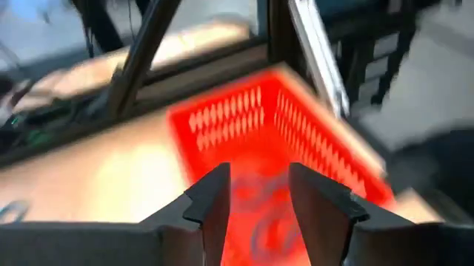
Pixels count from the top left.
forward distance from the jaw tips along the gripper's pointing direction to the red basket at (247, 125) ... 14 centimeters
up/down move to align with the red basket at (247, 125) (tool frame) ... 2 centimeters down
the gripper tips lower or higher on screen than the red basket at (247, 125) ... lower
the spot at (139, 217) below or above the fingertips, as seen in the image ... below
